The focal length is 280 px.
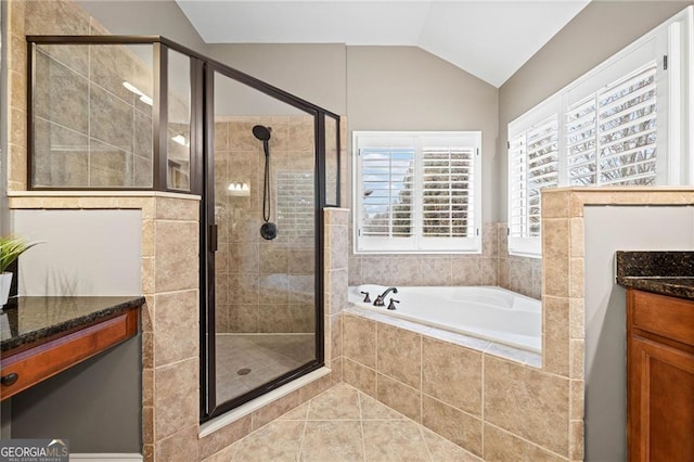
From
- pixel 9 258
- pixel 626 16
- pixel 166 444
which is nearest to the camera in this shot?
pixel 9 258

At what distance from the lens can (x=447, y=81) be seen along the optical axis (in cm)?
281

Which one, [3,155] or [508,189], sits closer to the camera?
[3,155]

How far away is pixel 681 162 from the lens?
4.39 feet

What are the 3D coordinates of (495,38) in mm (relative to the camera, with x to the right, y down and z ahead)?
(1218, -1583, 2328)

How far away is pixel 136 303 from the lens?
1.15m

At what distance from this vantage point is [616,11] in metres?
1.67

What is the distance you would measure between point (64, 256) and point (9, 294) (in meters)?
0.23

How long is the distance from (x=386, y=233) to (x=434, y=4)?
6.35ft

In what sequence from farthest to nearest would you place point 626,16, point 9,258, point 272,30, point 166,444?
point 272,30 > point 626,16 > point 166,444 > point 9,258

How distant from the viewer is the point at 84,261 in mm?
1202

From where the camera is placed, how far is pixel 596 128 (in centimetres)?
179

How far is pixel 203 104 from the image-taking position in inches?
57.0

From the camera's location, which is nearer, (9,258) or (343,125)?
(9,258)

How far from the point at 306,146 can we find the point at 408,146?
1.20 metres

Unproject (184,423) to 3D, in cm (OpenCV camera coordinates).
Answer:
(-74, 88, 130)

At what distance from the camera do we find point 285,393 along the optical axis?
172cm

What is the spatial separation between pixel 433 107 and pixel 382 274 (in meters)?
1.74

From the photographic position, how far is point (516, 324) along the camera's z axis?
209 centimetres

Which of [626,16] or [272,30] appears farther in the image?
[272,30]

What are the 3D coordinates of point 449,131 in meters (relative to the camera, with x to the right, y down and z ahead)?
(1.02, -0.98, 2.80)

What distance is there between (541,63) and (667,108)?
117 cm

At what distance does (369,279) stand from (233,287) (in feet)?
4.43
